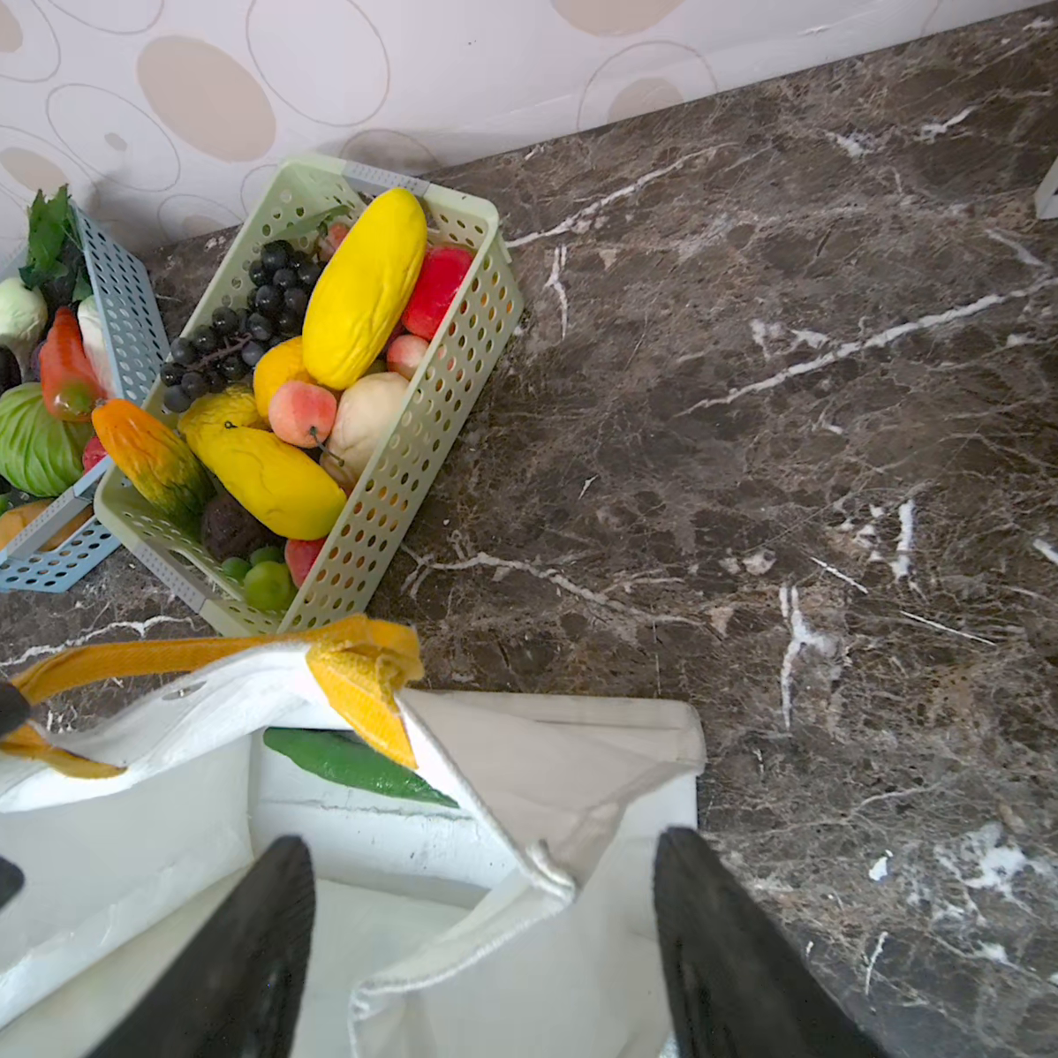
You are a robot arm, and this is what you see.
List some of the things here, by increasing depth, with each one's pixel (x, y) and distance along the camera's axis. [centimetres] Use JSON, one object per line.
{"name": "yellow mango", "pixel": [284, 489], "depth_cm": 35.9}
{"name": "yellow mango", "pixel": [356, 305], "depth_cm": 36.5}
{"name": "peach", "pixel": [302, 414], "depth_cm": 37.6}
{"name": "green cucumber", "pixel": [335, 756], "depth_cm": 38.1}
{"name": "green plastic basket", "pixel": [469, 342], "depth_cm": 38.7}
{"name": "peach", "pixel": [300, 556], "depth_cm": 38.7}
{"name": "red apple", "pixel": [444, 268], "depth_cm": 39.3}
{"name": "yellow mango", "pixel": [283, 364], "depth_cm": 40.7}
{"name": "yellow papaya", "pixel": [160, 464], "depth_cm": 41.2}
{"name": "peach", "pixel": [405, 352], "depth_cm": 41.7}
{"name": "yellow mango", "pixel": [236, 405], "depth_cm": 44.0}
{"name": "red bell pepper", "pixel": [71, 389], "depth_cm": 47.5}

